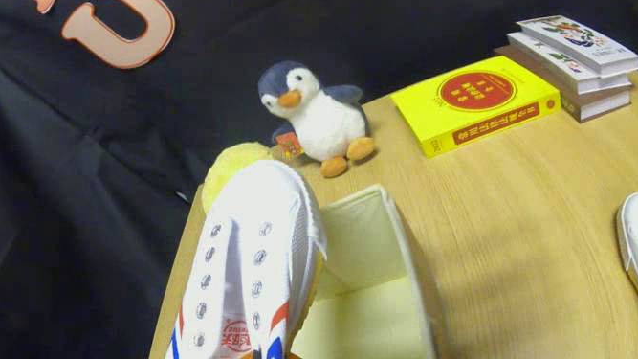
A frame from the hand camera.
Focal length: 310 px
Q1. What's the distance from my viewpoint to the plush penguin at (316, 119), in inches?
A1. About 20.1 inches.

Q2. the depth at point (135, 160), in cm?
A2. The camera is 90.6 centimetres from point (135, 160).

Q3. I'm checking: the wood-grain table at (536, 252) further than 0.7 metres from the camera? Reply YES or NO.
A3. NO.

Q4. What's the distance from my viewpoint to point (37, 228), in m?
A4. Somewhere near 0.651 metres.

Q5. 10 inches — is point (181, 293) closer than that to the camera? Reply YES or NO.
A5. NO.

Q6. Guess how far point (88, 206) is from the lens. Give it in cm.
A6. 82.4 centimetres from the camera.

